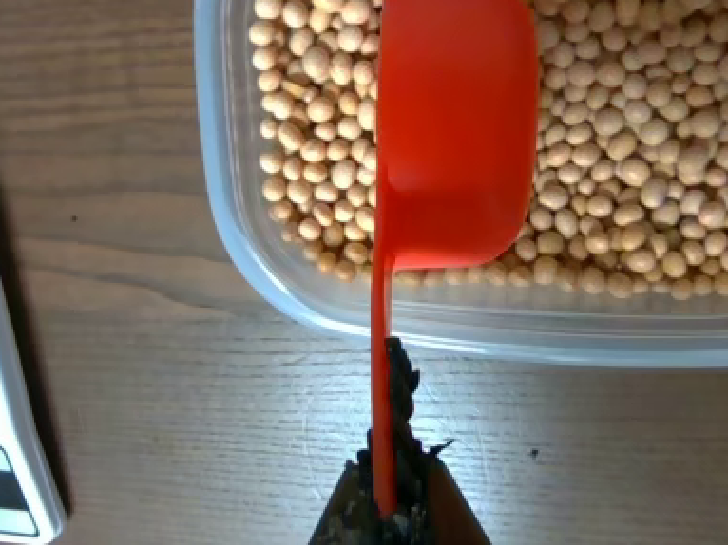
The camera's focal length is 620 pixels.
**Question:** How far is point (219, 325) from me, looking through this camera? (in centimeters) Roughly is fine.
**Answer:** 25 centimeters

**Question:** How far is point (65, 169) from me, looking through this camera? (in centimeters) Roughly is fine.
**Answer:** 25 centimeters

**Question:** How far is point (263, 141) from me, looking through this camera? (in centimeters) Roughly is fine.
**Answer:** 16 centimeters

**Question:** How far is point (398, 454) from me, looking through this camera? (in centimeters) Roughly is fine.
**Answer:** 9 centimeters

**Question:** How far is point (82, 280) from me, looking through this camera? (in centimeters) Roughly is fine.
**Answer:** 26 centimeters

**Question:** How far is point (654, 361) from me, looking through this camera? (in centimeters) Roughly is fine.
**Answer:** 15 centimeters

